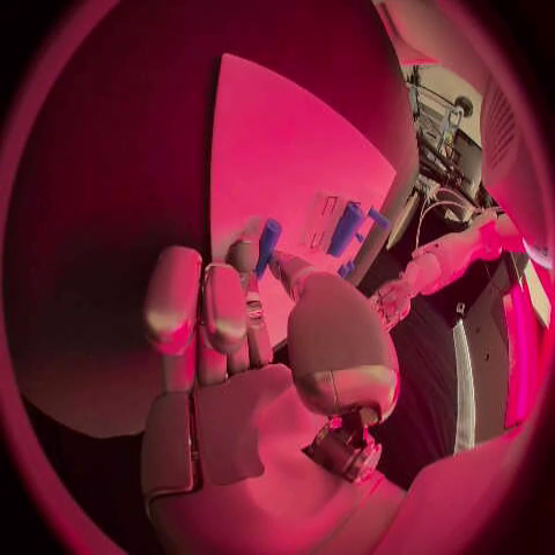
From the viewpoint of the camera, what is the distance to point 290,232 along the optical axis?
16.0 cm

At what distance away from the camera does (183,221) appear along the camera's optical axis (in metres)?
0.091

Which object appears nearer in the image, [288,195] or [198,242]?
[198,242]

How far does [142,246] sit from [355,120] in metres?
0.213

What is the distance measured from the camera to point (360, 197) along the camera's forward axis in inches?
8.21

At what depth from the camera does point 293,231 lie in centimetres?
16.2

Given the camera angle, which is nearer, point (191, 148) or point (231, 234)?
point (191, 148)

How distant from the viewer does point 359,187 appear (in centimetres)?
19.3

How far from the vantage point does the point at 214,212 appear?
98 mm

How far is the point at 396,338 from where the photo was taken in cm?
113.4

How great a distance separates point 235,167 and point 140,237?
7.2 centimetres

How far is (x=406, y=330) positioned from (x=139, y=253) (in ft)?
6.249

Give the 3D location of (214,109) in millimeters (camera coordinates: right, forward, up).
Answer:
(-32, 62, 74)

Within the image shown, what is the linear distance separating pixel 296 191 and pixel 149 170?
0.115 metres

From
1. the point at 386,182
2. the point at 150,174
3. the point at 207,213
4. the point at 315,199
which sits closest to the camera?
the point at 150,174

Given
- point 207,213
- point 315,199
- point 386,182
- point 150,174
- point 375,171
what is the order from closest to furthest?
1. point 150,174
2. point 207,213
3. point 315,199
4. point 375,171
5. point 386,182

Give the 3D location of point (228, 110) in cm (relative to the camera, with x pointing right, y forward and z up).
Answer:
(-2.6, 6.6, 7.5)

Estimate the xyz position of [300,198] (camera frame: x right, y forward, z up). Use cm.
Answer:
(2.5, 14.0, 6.1)

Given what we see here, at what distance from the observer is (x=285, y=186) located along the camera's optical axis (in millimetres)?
122

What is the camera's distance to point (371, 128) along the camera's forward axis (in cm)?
13.9

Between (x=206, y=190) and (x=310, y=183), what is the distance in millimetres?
96

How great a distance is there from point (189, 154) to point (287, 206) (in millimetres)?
90
